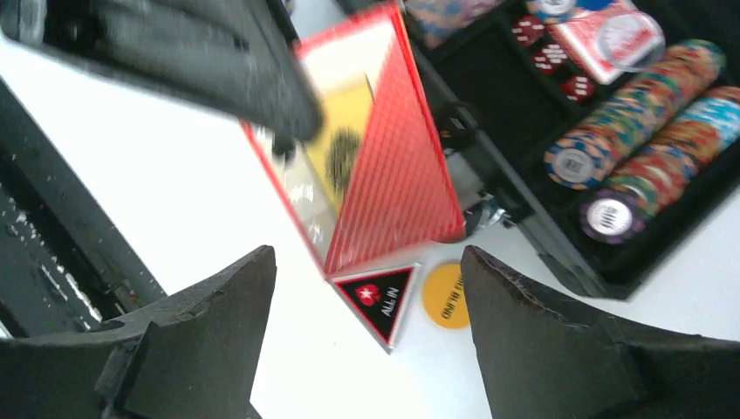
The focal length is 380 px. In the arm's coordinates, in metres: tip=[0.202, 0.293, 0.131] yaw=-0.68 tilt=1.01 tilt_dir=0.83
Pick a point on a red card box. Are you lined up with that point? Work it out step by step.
Red card box: pixel (403, 166)
Going straight down, the gripper lands at: (368, 252)
Gap right in the image ~ 0.012 m
Gap up in the image ~ 0.033 m
Image right, in the arm's axes = (cos(yaw), sin(yaw)) = (cos(-0.68), sin(-0.68)) = (0.778, -0.629)
Image up, in the arm's axes = (-sin(yaw), cos(yaw)) = (0.629, 0.778)
Move = gap right * image right + gap up * image up = 0.012 * (0.778, -0.629) + 0.033 * (0.629, 0.778) = (0.030, 0.018) m
Target = tip + move = (0.202, 0.293) + (0.030, 0.018) = (0.232, 0.311) m
Length of the move = sqrt(0.030**2 + 0.018**2) = 0.035 m
Lined up (within 0.02 m)? 0.035 >= 0.02, so no
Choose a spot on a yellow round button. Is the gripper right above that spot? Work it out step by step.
Yellow round button: pixel (446, 294)
Going straight down, the gripper lands at: (368, 252)
Gap right in the image ~ 0.069 m
Gap up in the image ~ -0.031 m
Image right, in the arm's axes = (cos(yaw), sin(yaw)) = (cos(-0.68), sin(-0.68)) = (0.778, -0.629)
Image up, in the arm's axes = (-sin(yaw), cos(yaw)) = (0.629, 0.778)
Move = gap right * image right + gap up * image up = 0.069 * (0.778, -0.629) + (-0.031) * (0.629, 0.778) = (0.034, -0.068) m
Target = tip + move = (0.202, 0.293) + (0.034, -0.068) = (0.236, 0.225) m
Length of the move = sqrt(0.034**2 + (-0.068)**2) = 0.076 m
Lined up (within 0.02 m)? 0.076 >= 0.02, so no
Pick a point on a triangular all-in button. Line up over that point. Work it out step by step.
Triangular all-in button: pixel (380, 297)
Going straight down, the gripper lands at: (368, 252)
Gap right in the image ~ 0.019 m
Gap up in the image ~ -0.031 m
Image right, in the arm's axes = (cos(yaw), sin(yaw)) = (cos(-0.68), sin(-0.68)) = (0.778, -0.629)
Image up, in the arm's axes = (-sin(yaw), cos(yaw)) = (0.629, 0.778)
Move = gap right * image right + gap up * image up = 0.019 * (0.778, -0.629) + (-0.031) * (0.629, 0.778) = (-0.005, -0.036) m
Target = tip + move = (0.202, 0.293) + (-0.005, -0.036) = (0.197, 0.257) m
Length of the move = sqrt((-0.005)**2 + (-0.036)**2) = 0.036 m
Lined up before the move (within 0.02 m)? 0.036 >= 0.02, so no
